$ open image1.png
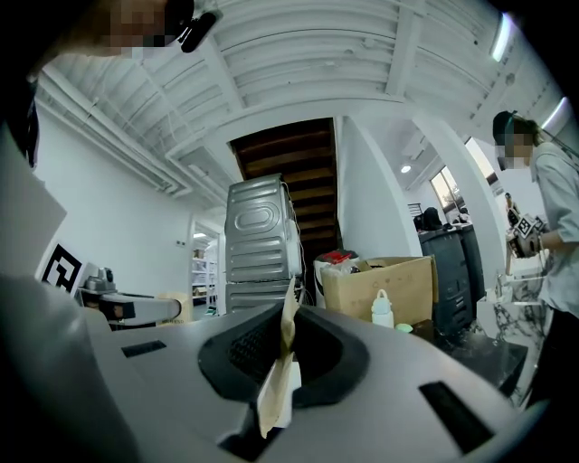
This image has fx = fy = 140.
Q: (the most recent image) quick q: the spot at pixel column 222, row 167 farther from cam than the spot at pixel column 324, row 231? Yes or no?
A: No.
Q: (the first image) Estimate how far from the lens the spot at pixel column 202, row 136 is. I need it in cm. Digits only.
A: 108
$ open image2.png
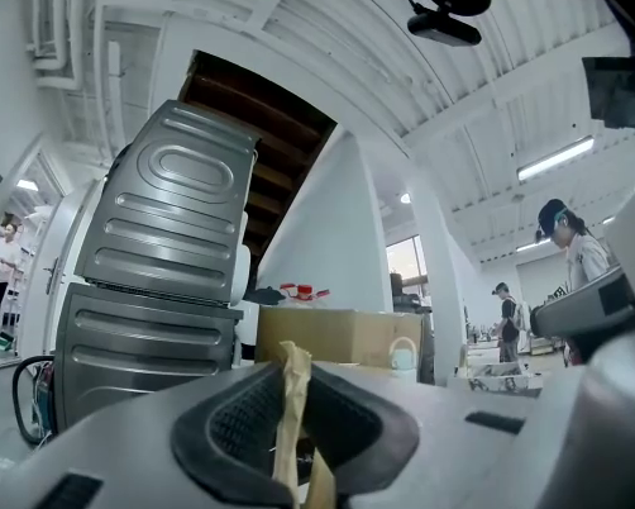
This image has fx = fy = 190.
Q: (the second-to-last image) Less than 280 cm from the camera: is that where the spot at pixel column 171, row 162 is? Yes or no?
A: Yes.
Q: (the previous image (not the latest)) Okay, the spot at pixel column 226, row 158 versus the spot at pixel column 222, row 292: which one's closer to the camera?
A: spot at pixel column 226, row 158
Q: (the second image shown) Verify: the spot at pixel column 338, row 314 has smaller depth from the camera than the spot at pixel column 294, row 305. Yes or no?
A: Yes.
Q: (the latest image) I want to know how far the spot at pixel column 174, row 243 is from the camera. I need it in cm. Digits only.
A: 47
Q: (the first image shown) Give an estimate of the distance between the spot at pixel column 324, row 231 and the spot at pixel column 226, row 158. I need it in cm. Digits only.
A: 196
